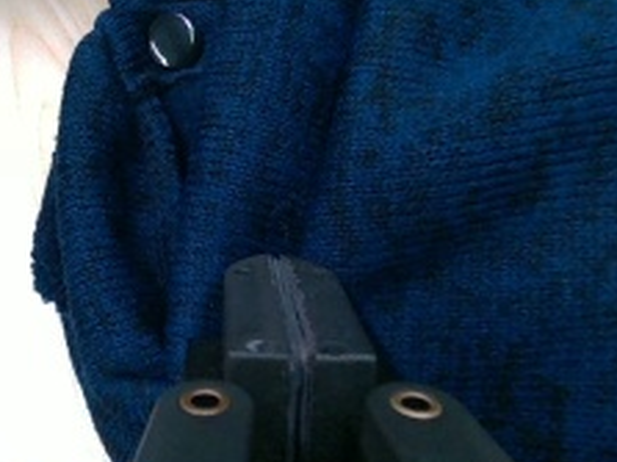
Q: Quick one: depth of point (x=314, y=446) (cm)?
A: 7 centimeters
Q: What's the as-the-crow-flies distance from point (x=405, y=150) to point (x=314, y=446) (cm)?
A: 8 centimeters
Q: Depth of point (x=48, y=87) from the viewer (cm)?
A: 17 centimeters
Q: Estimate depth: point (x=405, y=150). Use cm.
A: 13 centimeters
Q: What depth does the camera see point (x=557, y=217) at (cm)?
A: 10 centimeters
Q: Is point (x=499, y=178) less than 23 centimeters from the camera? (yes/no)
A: yes
